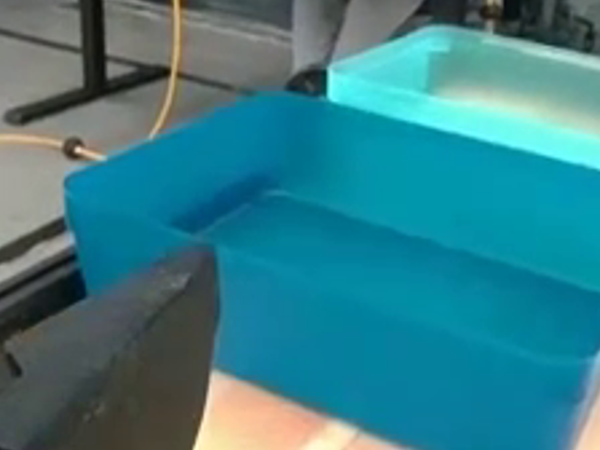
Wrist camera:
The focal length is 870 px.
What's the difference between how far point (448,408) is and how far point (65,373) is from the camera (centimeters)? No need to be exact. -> 26
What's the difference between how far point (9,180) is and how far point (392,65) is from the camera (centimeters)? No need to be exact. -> 177
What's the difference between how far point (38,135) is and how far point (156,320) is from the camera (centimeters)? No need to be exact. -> 264
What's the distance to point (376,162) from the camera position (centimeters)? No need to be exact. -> 52
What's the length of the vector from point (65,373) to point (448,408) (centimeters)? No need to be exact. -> 28
